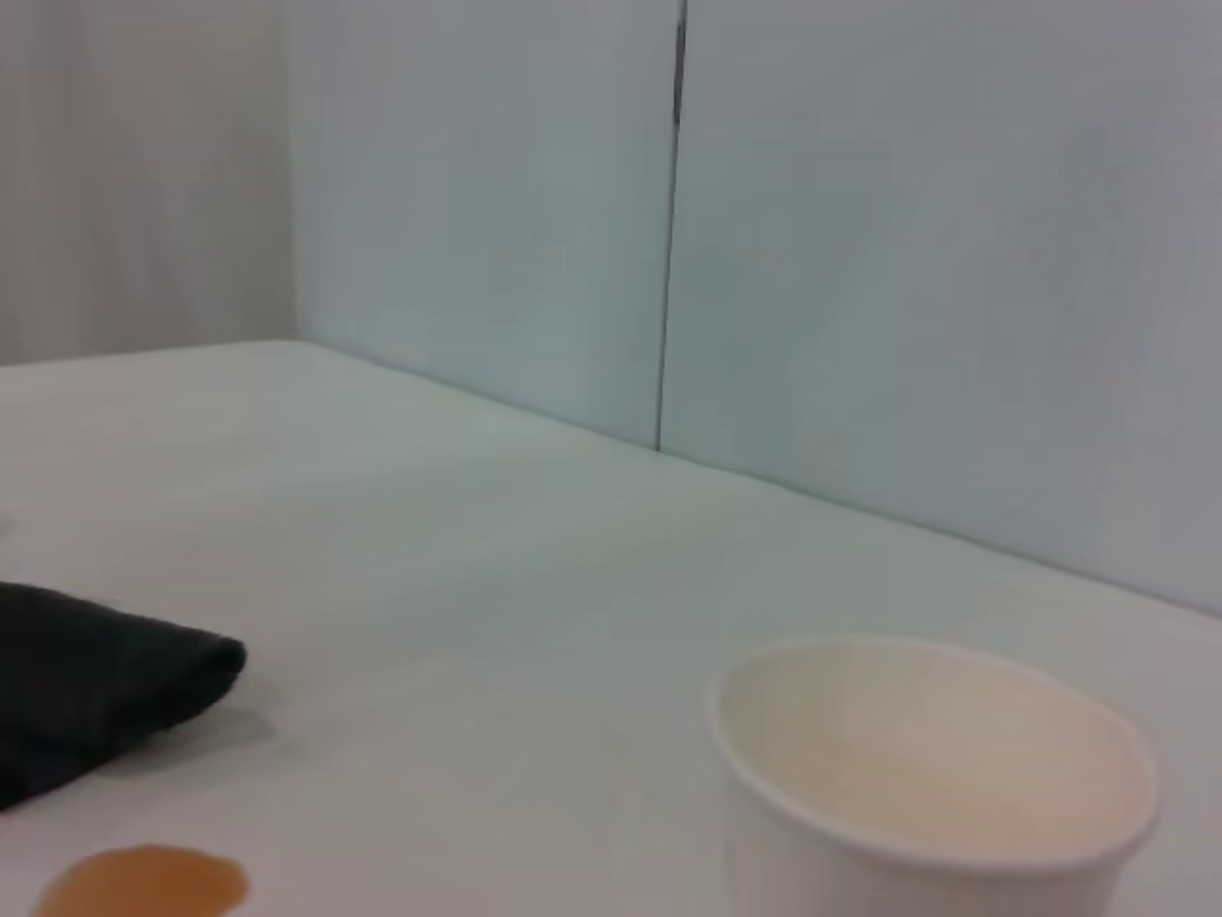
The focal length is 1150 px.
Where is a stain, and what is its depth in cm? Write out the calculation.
Location: (144, 885)
Opposite edges: (54, 880), (247, 880)
Span in the image = 247 - 54 = 193 px
Real span ≈ 4.4 cm
Distance from the camera = focal length × real span / span in the image = 1150 × 4.4 / 193 = 26.2 cm
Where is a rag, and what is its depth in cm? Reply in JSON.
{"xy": [96, 690], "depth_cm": 30.6}
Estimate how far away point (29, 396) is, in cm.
69.8
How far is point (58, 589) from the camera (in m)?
0.436
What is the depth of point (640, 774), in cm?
32.4
